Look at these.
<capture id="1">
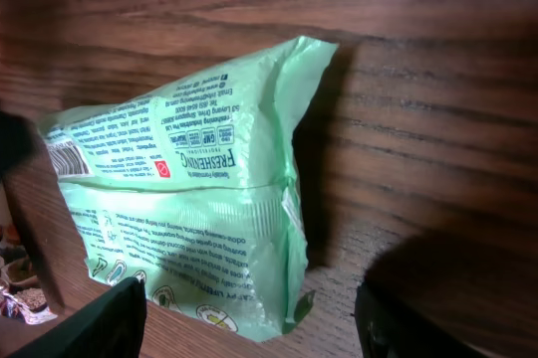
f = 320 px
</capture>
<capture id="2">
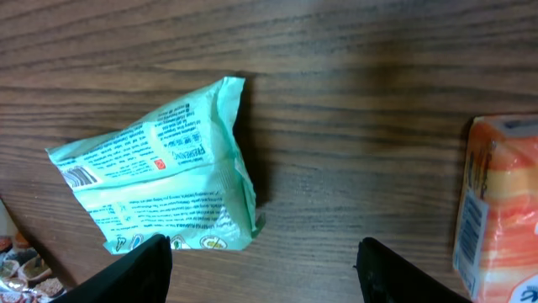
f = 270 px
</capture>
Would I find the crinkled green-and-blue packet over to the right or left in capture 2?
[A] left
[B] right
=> A
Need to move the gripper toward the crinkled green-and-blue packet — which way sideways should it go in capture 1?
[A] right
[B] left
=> B
